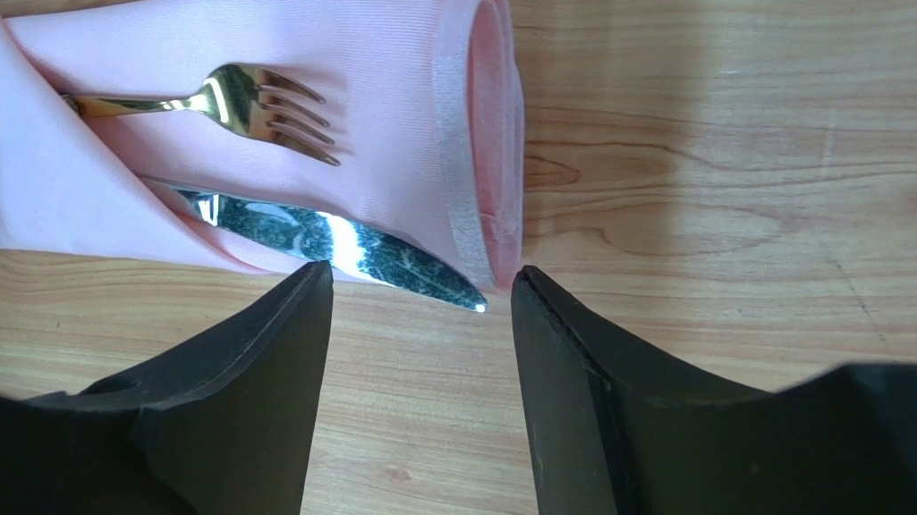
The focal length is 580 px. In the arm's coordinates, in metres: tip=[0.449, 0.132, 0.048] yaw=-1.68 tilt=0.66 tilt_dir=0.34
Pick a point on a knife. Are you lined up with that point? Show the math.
Knife: at (309, 234)
Going straight down, the gripper lands at: (424, 267)
Gap right in the picture: about -0.035 m
Gap up in the picture: about 0.005 m
Picture right, in the arm's axes = (cos(yaw), sin(yaw)) = (cos(-1.68), sin(-1.68)) = (-0.109, -0.994)
Picture up, in the arm's axes = (-sin(yaw), cos(yaw)) = (0.994, -0.109)
Move = gap right * picture right + gap up * picture up = -0.035 * (-0.109, -0.994) + 0.005 * (0.994, -0.109) = (0.009, 0.034) m
Goal = tip + move = (0.449, 0.132) + (0.009, 0.034) = (0.458, 0.166) m
Distance to move = sqrt(0.009^2 + 0.034^2) = 0.035 m
Lined up (within 0.02 m)? 0.035 >= 0.02, so no
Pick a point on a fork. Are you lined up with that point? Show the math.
Fork: at (246, 97)
Going straight down, the gripper lands at: (424, 267)
Gap right in the picture: about -0.055 m
Gap up in the picture: about 0.043 m
Picture right, in the arm's axes = (cos(yaw), sin(yaw)) = (cos(-1.68), sin(-1.68)) = (-0.109, -0.994)
Picture up, in the arm's axes = (-sin(yaw), cos(yaw)) = (0.994, -0.109)
Move = gap right * picture right + gap up * picture up = -0.055 * (-0.109, -0.994) + 0.043 * (0.994, -0.109) = (0.049, 0.050) m
Goal = tip + move = (0.449, 0.132) + (0.049, 0.050) = (0.498, 0.182) m
Distance to move = sqrt(0.049^2 + 0.050^2) = 0.070 m
Lined up (within 0.02 m)? 0.070 >= 0.02, so no
